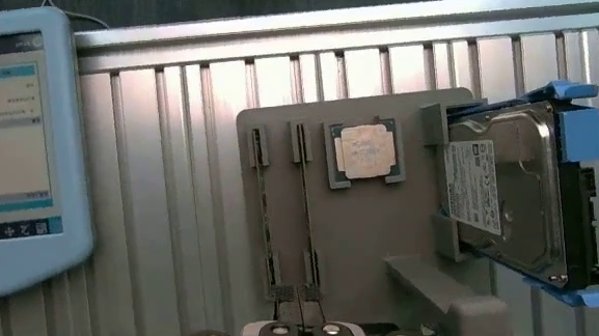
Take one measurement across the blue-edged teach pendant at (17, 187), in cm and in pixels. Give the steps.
Physical size ~ 22.4 cm
Endpoints: (17, 9), (17, 290)
Size in the image = 290 - 9 = 281 px
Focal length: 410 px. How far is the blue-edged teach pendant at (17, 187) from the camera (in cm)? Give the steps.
Distance from the camera = focal length * physical size / size in the image = 410 * 22.4 / 281 = 32.7 cm
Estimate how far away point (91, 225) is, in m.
0.333
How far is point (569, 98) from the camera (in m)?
0.201
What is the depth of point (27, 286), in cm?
32.6
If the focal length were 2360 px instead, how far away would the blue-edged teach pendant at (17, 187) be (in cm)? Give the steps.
Distance from the camera = focal length * physical size / size in the image = 2360 * 22.4 / 281 = 188.1 cm
